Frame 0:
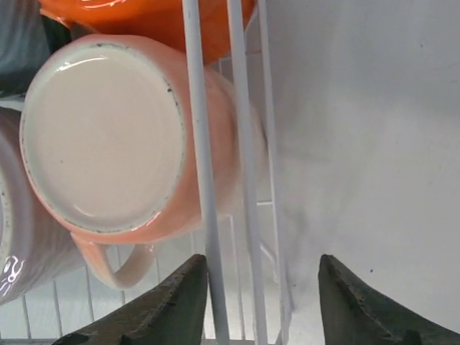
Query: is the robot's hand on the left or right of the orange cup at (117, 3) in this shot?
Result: Right
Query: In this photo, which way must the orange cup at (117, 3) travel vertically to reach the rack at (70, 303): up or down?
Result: Down
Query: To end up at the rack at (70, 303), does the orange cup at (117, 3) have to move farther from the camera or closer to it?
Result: Farther
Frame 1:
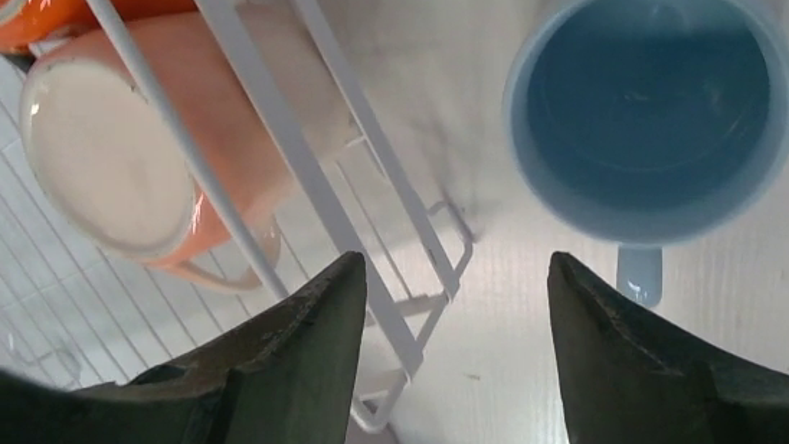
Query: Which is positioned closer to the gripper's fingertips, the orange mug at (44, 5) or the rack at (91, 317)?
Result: The orange mug
